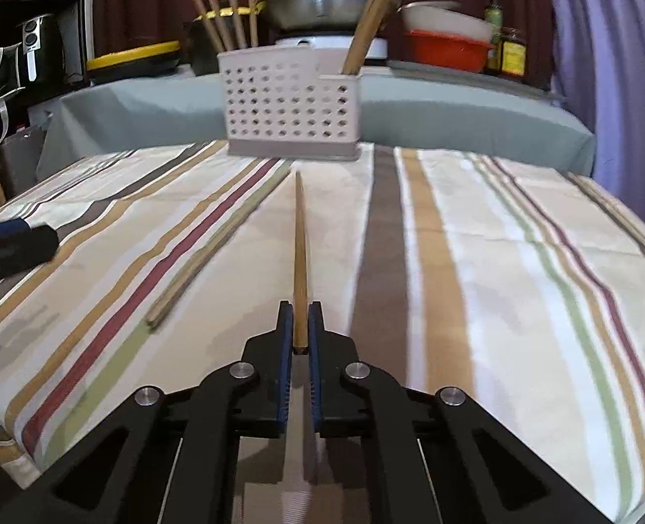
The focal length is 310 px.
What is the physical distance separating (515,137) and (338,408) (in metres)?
0.559

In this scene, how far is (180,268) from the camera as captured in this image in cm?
18.5

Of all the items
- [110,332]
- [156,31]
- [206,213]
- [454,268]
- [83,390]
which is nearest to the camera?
[83,390]

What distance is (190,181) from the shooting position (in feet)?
1.041

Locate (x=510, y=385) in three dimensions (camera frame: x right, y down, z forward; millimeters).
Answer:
(89, 60, 115)

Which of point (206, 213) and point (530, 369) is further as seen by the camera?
point (206, 213)

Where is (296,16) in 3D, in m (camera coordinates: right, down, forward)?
(-0.042, -0.473, 0.448)

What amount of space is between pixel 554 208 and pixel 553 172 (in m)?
0.176

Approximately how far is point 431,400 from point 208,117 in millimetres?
584

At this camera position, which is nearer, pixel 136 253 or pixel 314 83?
pixel 136 253

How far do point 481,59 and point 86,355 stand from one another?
0.764 meters

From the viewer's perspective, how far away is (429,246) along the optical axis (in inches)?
8.15

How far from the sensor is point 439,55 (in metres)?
0.488

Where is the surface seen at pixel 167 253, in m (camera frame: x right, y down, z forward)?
(-0.111, -0.005, 0.198)

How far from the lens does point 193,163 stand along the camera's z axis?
37.3 centimetres

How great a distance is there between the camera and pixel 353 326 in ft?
0.494

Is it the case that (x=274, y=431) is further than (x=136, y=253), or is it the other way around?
(x=136, y=253)

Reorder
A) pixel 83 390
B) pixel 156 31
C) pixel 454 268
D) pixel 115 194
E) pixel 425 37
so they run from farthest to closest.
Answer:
pixel 156 31, pixel 425 37, pixel 115 194, pixel 454 268, pixel 83 390

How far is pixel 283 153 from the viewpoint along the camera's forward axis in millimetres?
372

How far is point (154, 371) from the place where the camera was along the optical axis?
12.1cm

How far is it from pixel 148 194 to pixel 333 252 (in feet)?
0.752

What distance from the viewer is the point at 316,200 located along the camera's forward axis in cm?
26.9

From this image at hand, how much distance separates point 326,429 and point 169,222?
0.227 m
